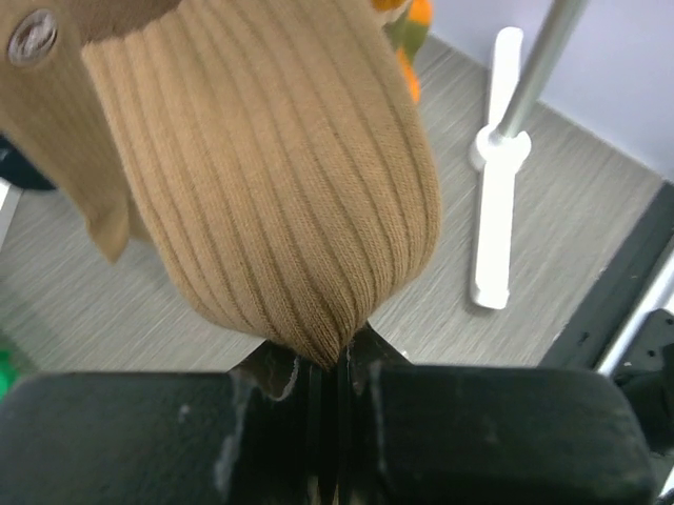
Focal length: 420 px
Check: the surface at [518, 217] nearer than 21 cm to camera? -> no
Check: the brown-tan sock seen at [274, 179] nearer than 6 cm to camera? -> no
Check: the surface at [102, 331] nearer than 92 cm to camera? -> yes
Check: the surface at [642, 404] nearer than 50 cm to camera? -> yes
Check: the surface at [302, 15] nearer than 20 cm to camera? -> yes
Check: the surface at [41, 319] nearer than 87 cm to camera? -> yes
